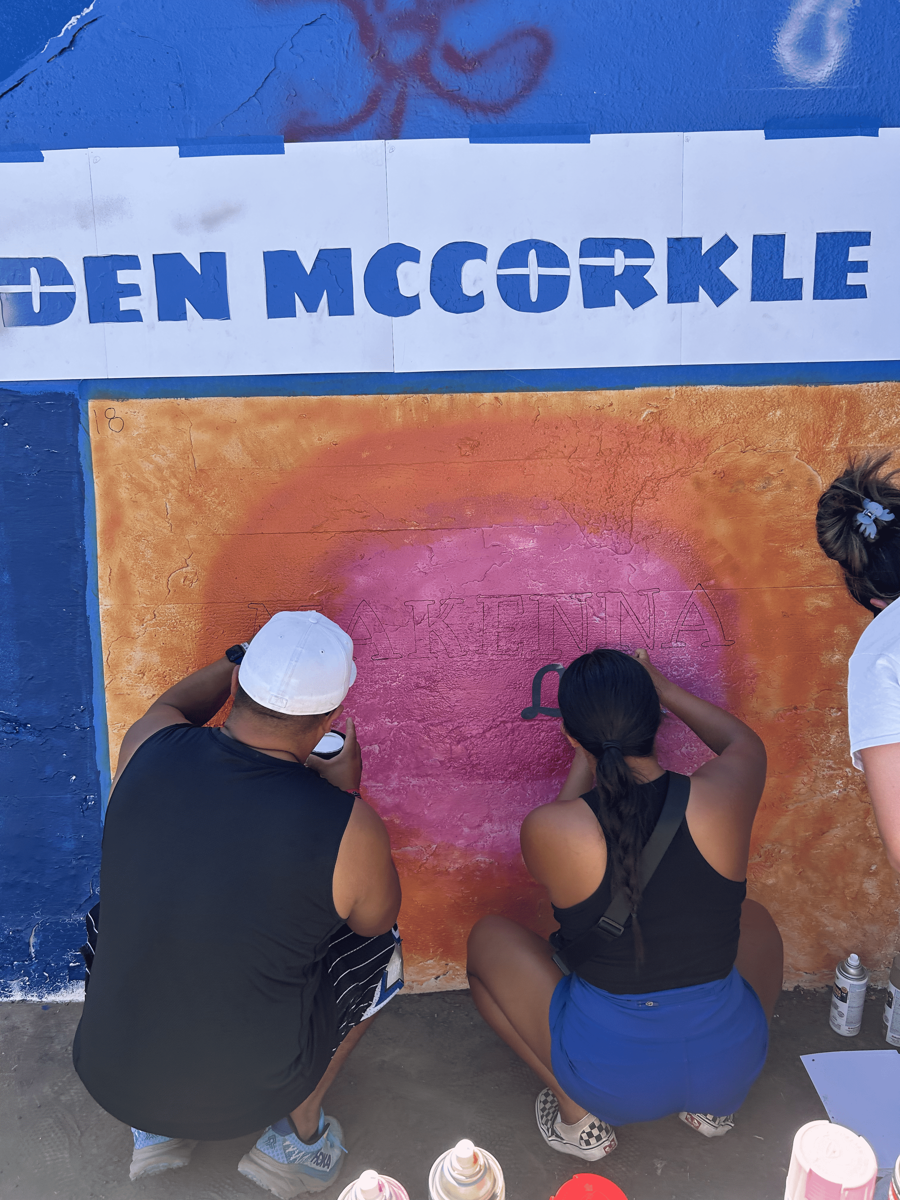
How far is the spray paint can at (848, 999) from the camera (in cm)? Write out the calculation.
Edge pixels: (855, 953), (842, 1035)
True size ≈ 24.7 cm
Apparent size = √((855 − 842)² + (1035 − 953)²) = 83 px
Focal length ≈ 790 px
Distance = focal length × true size ÷ apparent size = 790 × 24.7 ÷ 83 = 235.1 cm
